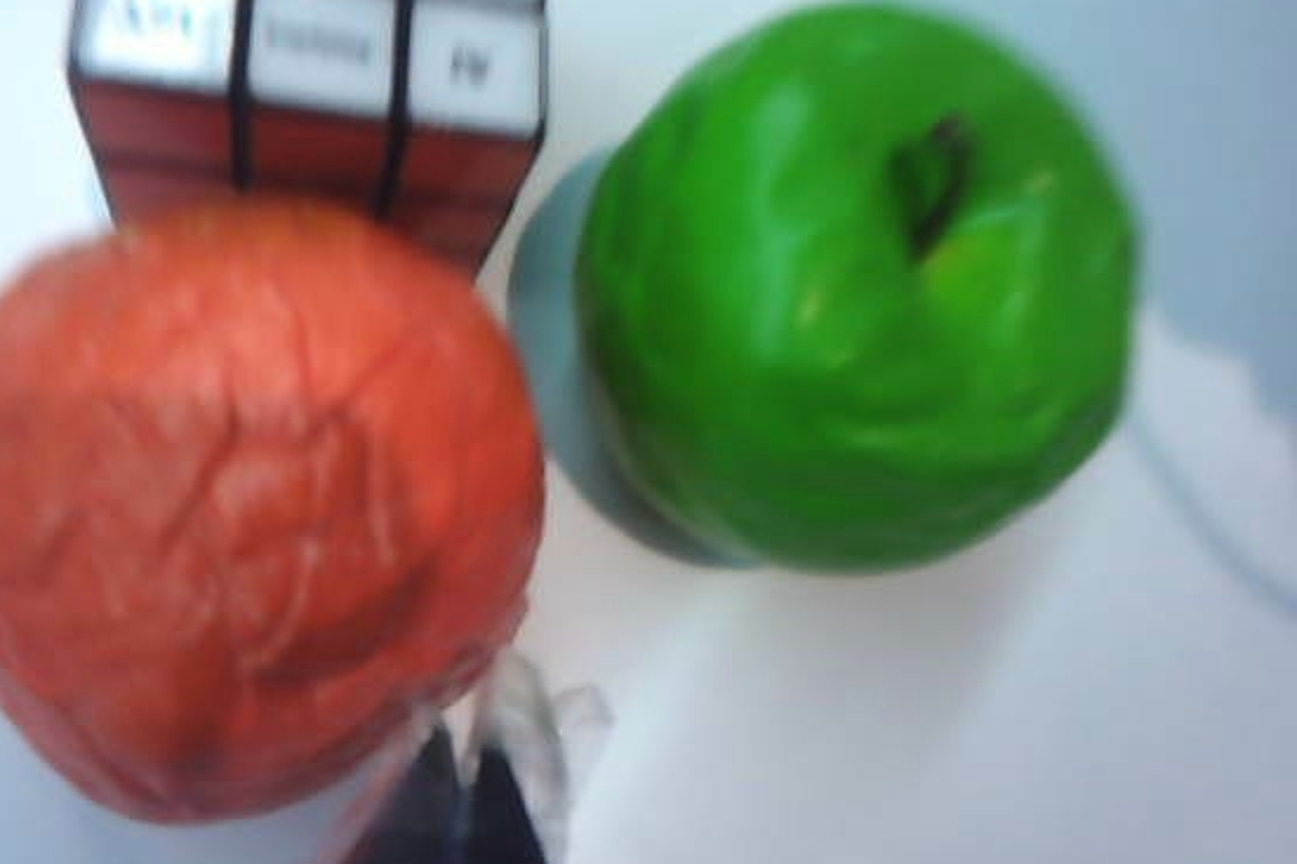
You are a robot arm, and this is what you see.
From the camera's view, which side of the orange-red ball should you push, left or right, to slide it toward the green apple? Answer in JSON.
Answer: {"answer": "left"}
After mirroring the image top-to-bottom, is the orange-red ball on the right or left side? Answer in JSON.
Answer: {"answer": "left"}
